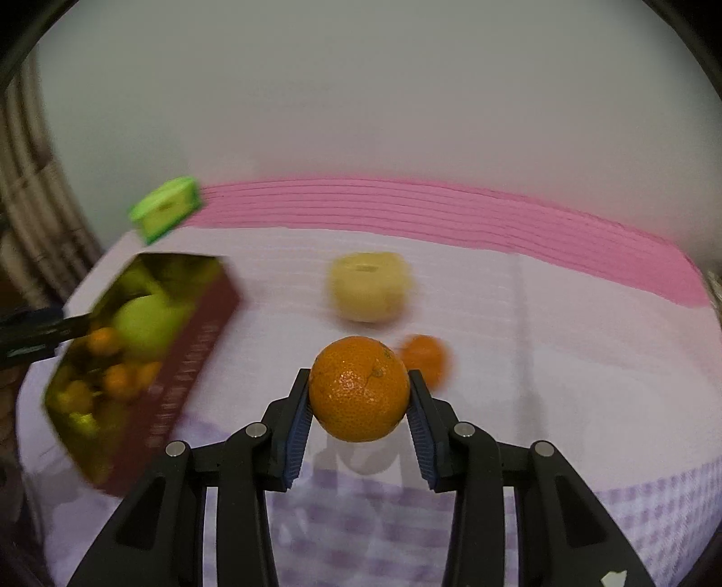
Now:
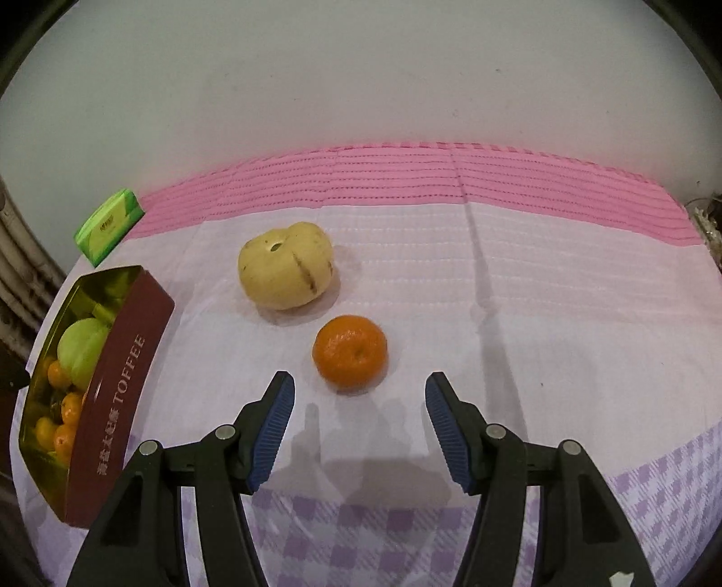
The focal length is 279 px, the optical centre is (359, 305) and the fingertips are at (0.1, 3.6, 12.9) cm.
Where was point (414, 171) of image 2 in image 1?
[469, 216]
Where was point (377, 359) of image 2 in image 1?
[433, 375]
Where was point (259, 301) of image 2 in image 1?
[343, 311]
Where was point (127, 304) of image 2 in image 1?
[208, 291]
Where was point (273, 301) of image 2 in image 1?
[355, 314]
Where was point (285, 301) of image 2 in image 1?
[365, 315]
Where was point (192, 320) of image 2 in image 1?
[266, 317]
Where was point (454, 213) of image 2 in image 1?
[500, 260]
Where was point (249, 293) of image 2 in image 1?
[336, 303]
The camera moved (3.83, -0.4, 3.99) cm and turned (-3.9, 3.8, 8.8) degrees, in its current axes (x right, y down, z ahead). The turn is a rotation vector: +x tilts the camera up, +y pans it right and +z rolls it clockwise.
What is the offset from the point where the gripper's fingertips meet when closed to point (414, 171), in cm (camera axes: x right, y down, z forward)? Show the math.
In image 1: (469, 216)
Lens distortion: too large to triangulate
Depth by eye ≈ 29.3 cm
Right of the camera ≈ 6.4 cm
Down from the camera ≈ -15.5 cm
From the fingertips = (right, down, depth) - fingertips = (6.4, -15.5, 29.3) - (0.1, 3.6, 12.9) = (6.3, -19.1, 16.4) cm
If I closed now, would that point be between the fingertips? no
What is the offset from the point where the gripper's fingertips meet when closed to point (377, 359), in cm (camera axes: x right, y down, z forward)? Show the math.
In image 1: (433, 375)
Lens distortion: too large to triangulate
Depth by eye ≈ 14.4 cm
Right of the camera = (x - centre x) * depth / focal length = (377 - 359) * 14.4 / 279 = 0.9 cm
Down from the camera = (y - centre y) * depth / focal length = (359 - 305) * 14.4 / 279 = 2.8 cm
From the fingertips = (right, down, depth) - fingertips = (0.9, 2.8, 14.4) - (0.1, 3.6, 12.9) = (0.8, -0.8, 1.5) cm
If I closed now, would that point be between the fingertips? no
